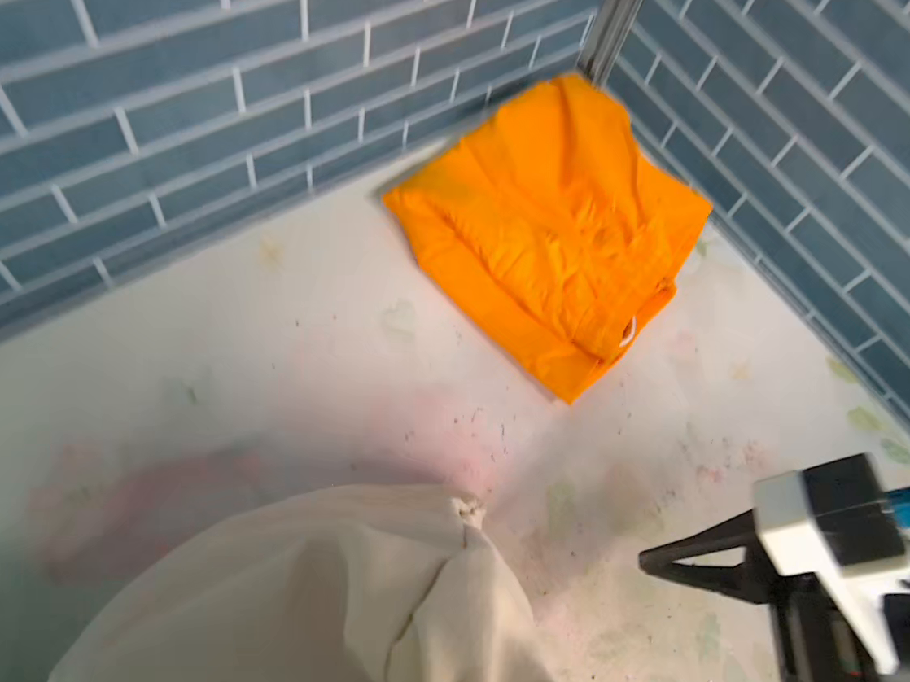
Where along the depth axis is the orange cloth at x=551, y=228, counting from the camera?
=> 58 cm
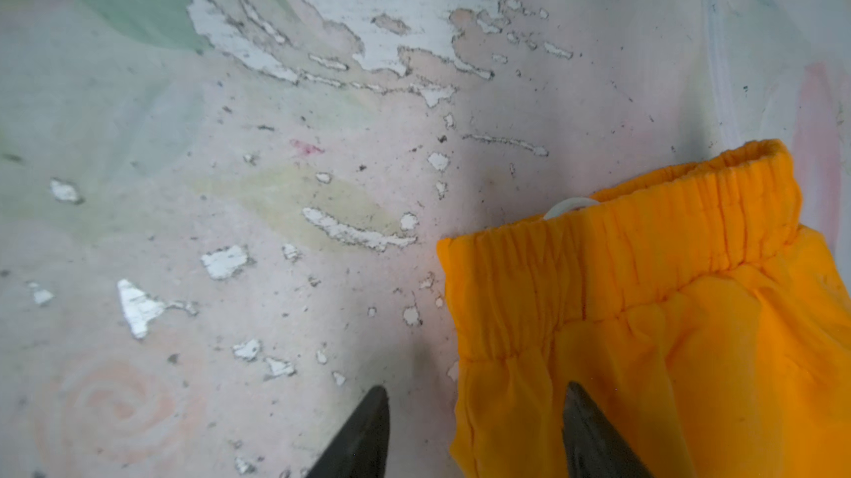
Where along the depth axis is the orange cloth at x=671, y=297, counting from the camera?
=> 15 cm
